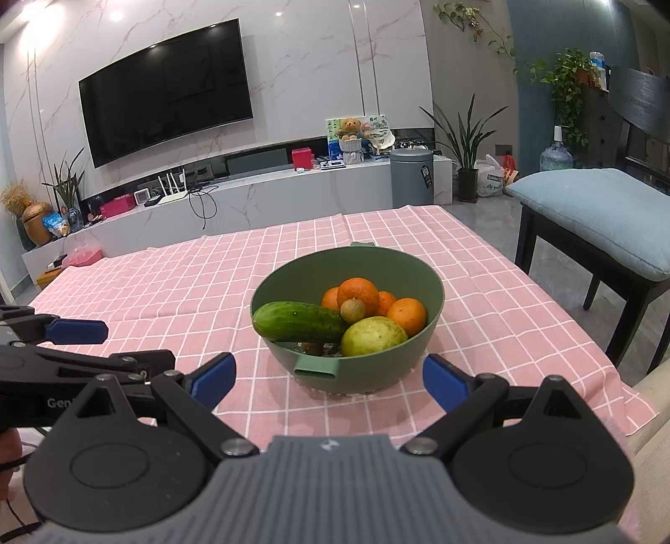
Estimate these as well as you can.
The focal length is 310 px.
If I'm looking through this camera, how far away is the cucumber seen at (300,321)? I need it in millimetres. 259 mm.
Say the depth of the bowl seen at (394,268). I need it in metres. 0.371 m.
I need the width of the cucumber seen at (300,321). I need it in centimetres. 3.5 cm.
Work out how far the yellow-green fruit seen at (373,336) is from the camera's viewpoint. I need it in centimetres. 28.0 cm.
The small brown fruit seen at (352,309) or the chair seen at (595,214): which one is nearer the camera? The small brown fruit.
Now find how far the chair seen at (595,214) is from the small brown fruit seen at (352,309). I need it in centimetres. 46.7 cm.
